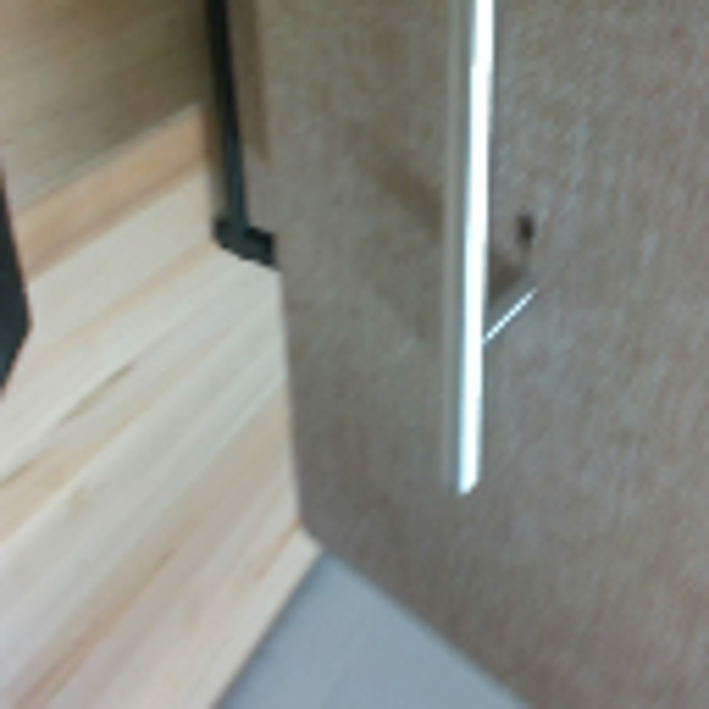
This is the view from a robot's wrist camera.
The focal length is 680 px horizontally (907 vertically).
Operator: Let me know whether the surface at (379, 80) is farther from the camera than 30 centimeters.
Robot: no
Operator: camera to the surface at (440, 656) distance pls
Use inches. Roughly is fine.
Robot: 29 inches
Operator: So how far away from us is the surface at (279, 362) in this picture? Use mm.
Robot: 656 millimeters
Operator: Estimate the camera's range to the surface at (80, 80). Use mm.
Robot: 431 millimeters
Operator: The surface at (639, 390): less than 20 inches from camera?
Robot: yes
